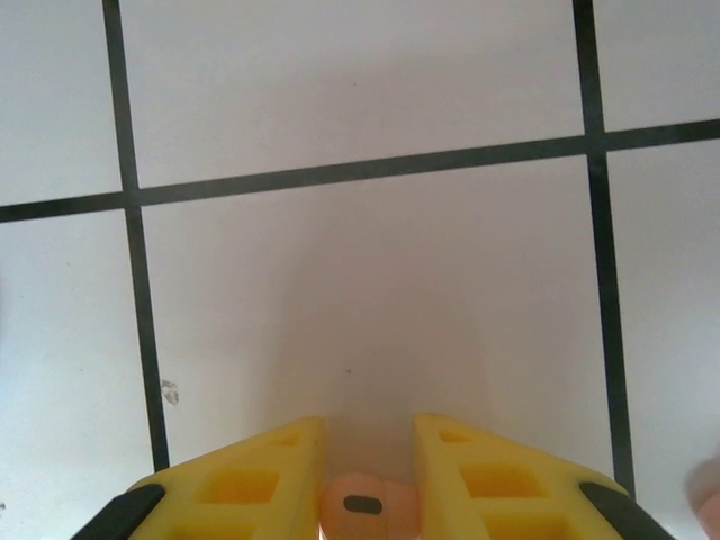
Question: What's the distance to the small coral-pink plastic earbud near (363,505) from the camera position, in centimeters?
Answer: 8.1 cm.

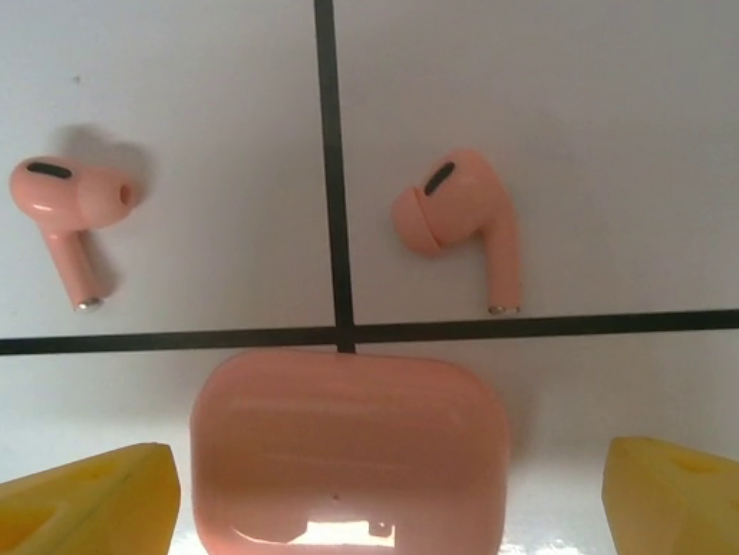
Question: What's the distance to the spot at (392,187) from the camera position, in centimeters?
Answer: 11.4 cm.

